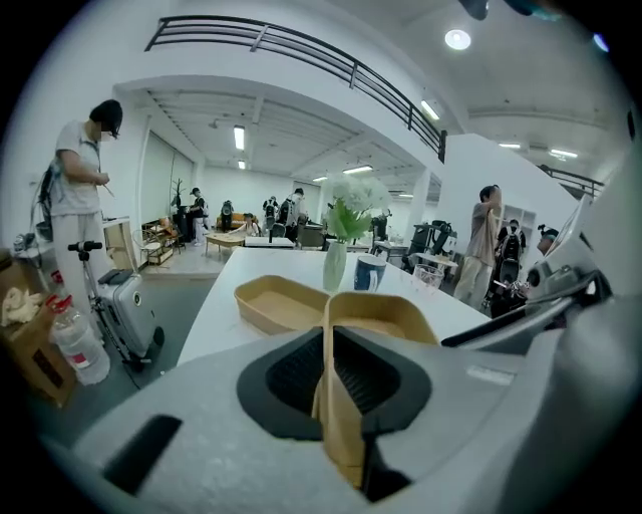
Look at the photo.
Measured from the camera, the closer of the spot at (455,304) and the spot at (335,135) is the spot at (455,304).
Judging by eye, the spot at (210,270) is 2.2 m from the camera.
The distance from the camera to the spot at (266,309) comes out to 0.3 m.
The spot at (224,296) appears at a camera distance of 0.3 m.
